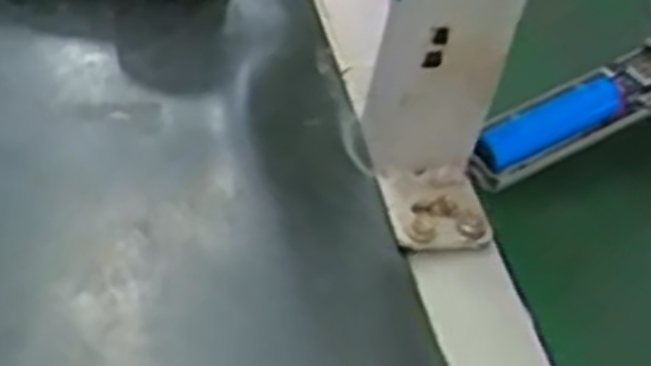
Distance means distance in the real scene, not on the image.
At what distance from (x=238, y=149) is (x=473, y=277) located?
0.119 m

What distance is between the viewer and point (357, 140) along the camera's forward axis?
0.476m

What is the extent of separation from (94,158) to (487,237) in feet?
0.562

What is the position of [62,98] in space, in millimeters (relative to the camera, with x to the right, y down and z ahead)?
(-122, -39, 502)

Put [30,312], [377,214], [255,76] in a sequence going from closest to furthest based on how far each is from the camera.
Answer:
[30,312] < [377,214] < [255,76]

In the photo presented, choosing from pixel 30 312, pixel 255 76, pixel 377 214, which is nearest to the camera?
pixel 30 312

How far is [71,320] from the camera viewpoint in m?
0.398

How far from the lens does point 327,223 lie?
0.436 m

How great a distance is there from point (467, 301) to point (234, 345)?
0.091 metres

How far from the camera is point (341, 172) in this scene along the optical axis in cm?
46.3

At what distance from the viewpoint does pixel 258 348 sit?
1.285 ft

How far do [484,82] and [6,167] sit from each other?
0.671 feet

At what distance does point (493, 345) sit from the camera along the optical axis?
15.71 inches

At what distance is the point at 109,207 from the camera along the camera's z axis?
447 mm

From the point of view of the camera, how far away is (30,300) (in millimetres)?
403

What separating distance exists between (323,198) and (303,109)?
6.3cm

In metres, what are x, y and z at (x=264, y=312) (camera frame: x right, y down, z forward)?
(-0.023, 0.048, 0.404)

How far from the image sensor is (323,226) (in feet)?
1.430

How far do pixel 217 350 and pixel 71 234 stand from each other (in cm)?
8.6

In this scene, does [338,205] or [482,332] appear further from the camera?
[338,205]

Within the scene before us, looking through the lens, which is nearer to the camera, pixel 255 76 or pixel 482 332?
pixel 482 332

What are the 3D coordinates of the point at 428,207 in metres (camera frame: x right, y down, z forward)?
(0.042, 0.010, 0.447)

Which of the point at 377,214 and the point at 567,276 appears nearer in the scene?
the point at 377,214
